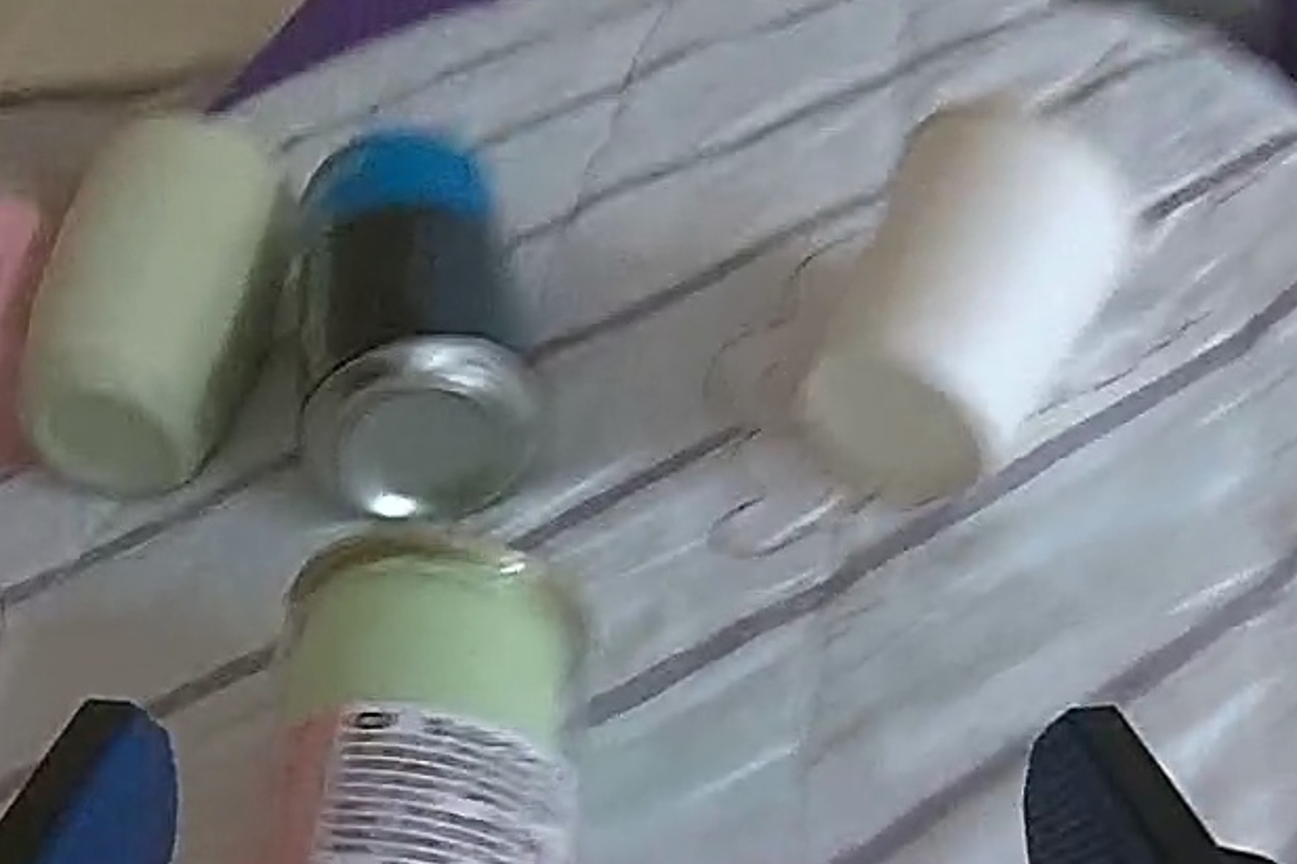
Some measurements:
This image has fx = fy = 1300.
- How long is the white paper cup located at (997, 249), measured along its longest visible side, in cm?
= 10.8
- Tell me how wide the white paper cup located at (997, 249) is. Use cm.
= 5.8
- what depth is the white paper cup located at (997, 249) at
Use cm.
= 30.6
